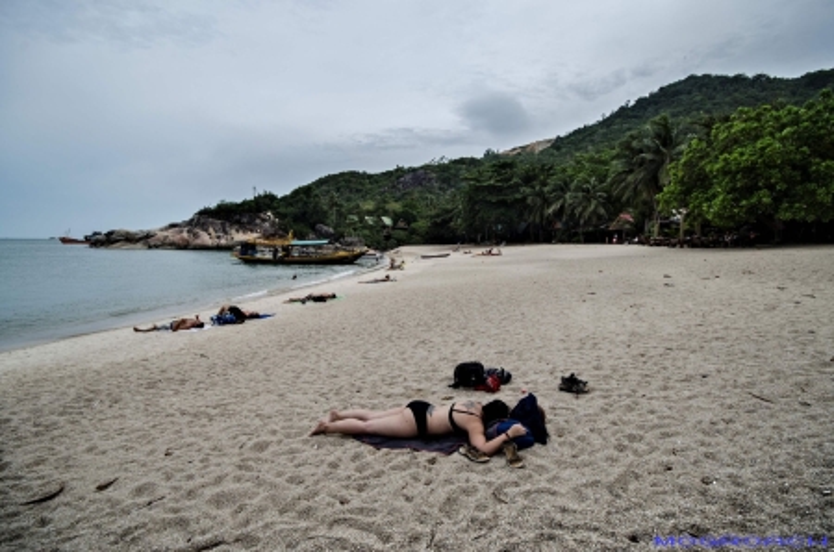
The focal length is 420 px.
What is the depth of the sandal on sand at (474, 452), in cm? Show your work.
Edge pixels: (459, 447), (487, 462)
True span ≈ 27.8 cm
Span in the image = √((487 - 459)² + (462 - 447)²) = 32 px
Distance = focal length × true span / span in the image = 420 × 27.8 / 32 = 364.9 cm
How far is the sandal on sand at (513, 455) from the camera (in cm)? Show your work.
Edge pixels: (506, 443), (518, 468)
True span ≈ 23.7 cm
Span in the image = √((518 - 506)² + (468 - 443)²) = 28 px
Distance = focal length × true span / span in the image = 420 × 23.7 / 28 = 355.5 cm
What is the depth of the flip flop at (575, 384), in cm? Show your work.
Edge pixels: (559, 383), (588, 383)
True span ≈ 35.5 cm
Span in the image = 588 - 559 = 29 px
Distance = focal length × true span / span in the image = 420 × 35.5 / 29 = 514.1 cm
